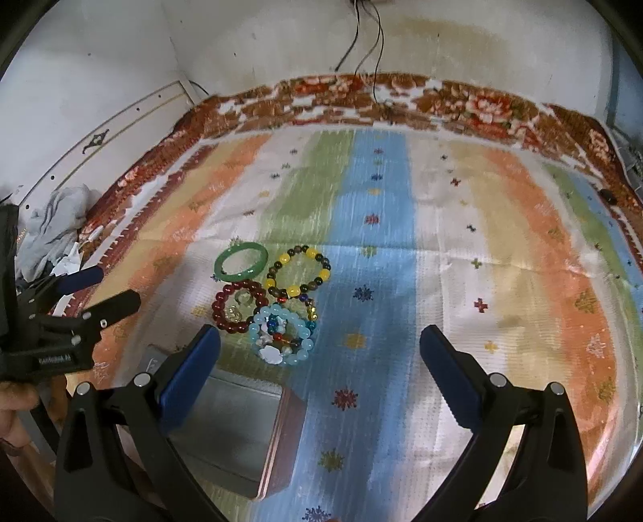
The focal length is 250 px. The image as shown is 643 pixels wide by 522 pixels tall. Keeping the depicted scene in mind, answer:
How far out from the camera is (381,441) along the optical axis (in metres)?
0.163

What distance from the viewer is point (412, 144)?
49.4 cm

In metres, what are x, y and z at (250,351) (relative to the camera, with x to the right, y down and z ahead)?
(-0.075, 0.098, 0.243)

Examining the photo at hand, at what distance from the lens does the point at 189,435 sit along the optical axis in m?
0.127

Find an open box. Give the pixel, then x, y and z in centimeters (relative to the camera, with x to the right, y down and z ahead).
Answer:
[233,425], at (-5.9, 11.2, 13.2)

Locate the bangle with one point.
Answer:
(240, 261)

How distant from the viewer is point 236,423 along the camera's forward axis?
5.24 inches

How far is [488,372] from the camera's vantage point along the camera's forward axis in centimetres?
18.2

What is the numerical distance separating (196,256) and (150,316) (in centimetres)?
11.7

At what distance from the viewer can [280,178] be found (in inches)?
17.70

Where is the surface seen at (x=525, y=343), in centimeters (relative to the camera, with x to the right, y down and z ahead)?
(22.5, 9.2, 18.9)

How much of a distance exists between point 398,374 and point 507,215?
31.3cm

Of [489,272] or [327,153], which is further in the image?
[327,153]

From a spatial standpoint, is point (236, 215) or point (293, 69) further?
point (293, 69)

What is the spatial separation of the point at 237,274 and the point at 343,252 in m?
0.140

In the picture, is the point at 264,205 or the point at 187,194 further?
the point at 187,194

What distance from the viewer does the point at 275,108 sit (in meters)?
0.754

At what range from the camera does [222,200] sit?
0.427 metres

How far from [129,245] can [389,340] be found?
0.504 metres
